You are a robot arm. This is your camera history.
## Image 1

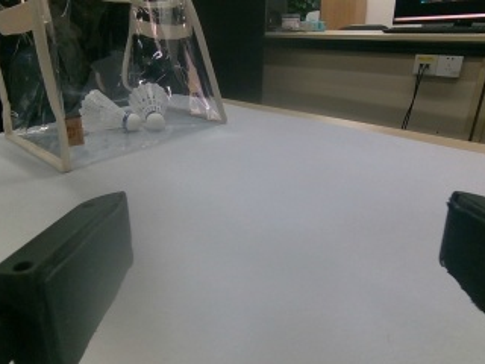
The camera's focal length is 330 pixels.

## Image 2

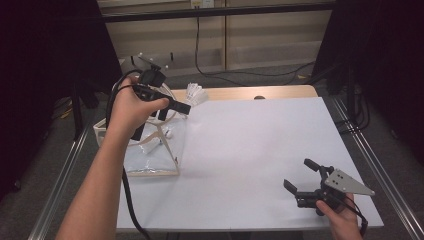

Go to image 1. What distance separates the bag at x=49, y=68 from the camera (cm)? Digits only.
32.9
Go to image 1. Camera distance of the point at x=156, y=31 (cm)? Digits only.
43.2
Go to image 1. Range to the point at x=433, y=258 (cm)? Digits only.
21.8
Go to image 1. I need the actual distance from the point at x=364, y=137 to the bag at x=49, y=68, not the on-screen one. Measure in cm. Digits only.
37.4
